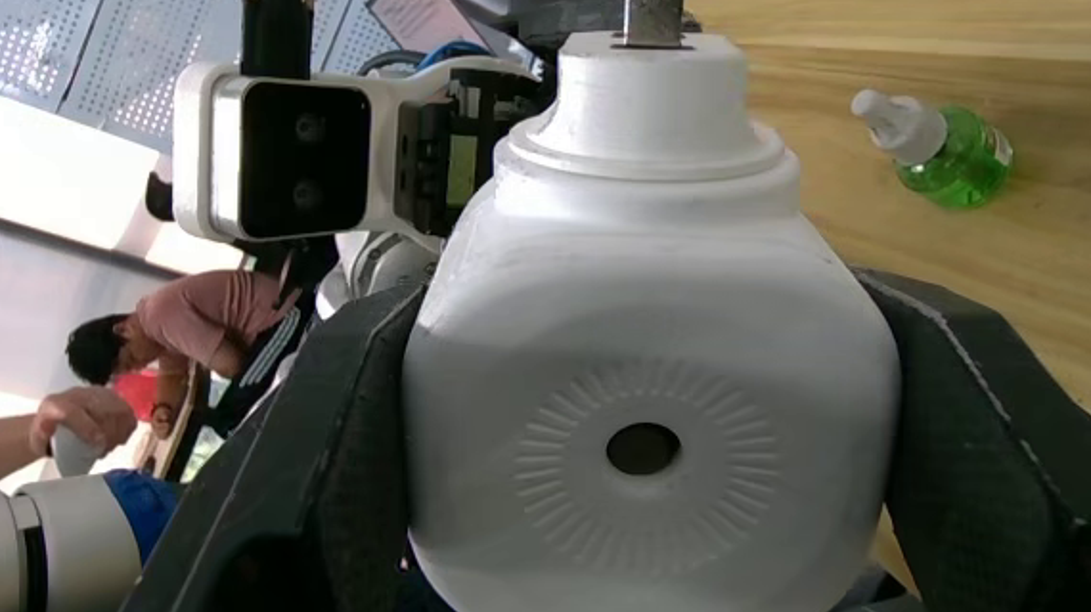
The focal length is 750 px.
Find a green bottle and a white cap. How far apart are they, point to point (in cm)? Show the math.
Green bottle: at (950, 155), depth ≈ 33.7 cm
White cap: at (908, 131), depth ≈ 32.9 cm
Difference in the image plane ≈ 2.5 cm
Depth difference = 33.7 - 32.9 = 0.8 cm
Total distance = √(difference in the image plane² + depth difference²) = √(2.5² + 0.8²) = 2.6 cm
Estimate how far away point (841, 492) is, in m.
0.082
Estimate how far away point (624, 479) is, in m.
0.084
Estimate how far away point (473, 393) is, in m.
0.078
